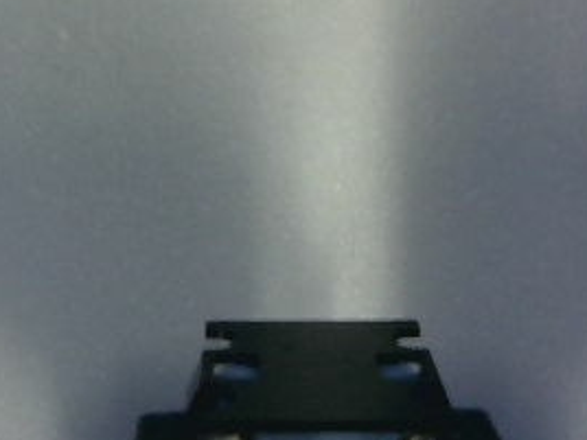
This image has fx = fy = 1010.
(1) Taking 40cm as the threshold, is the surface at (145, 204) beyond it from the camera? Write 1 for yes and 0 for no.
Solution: 0
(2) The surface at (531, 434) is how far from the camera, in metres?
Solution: 0.20m
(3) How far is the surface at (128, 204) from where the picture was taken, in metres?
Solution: 0.18m
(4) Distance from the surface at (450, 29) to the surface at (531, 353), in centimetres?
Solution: 6cm
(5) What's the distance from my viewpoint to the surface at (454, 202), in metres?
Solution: 0.19m
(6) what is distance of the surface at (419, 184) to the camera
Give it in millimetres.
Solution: 184mm
